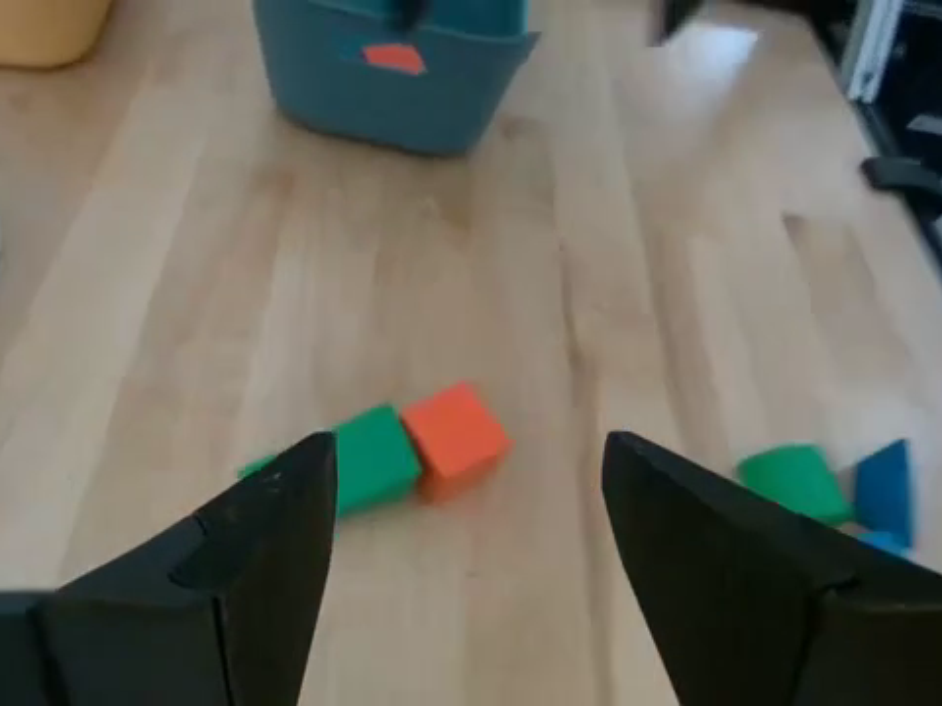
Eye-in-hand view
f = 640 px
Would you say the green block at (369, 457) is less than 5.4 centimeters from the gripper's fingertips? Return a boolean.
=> False
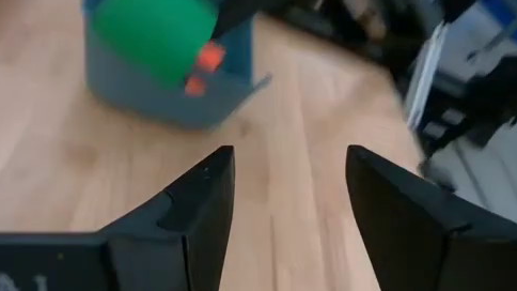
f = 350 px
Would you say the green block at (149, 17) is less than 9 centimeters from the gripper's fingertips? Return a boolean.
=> True
